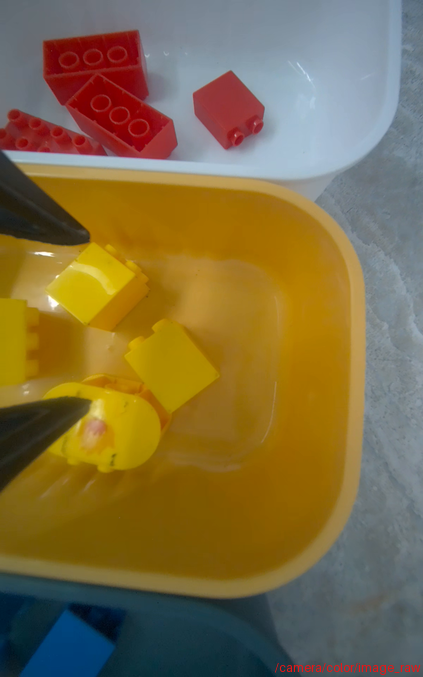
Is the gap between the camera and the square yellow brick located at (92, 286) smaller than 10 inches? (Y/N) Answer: Y.
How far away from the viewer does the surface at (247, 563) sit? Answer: Roughly 3.5 inches.
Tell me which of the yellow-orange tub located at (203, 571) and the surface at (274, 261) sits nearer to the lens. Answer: The yellow-orange tub located at (203, 571).
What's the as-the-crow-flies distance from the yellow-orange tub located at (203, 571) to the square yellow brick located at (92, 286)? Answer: Roughly 5.3 inches.
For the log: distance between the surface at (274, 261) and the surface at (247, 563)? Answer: Roughly 5.5 inches.
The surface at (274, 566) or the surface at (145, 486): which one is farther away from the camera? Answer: The surface at (145, 486).
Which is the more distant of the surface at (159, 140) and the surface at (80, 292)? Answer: The surface at (159, 140).
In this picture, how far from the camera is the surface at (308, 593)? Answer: Roughly 5.5 inches.
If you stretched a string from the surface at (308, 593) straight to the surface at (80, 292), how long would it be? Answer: Roughly 8.4 inches.
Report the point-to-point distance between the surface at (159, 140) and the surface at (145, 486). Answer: Roughly 8.4 inches.
